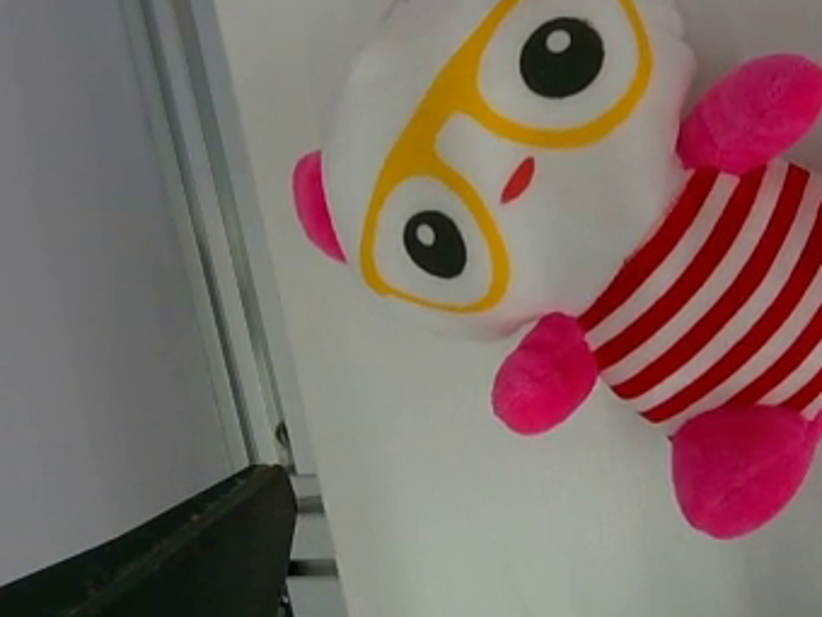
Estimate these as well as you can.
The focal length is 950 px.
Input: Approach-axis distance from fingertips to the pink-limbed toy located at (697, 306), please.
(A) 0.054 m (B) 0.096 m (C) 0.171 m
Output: (B)
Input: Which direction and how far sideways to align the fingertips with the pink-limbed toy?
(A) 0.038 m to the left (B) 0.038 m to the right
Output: (B)
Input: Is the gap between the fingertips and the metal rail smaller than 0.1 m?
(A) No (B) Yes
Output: (A)
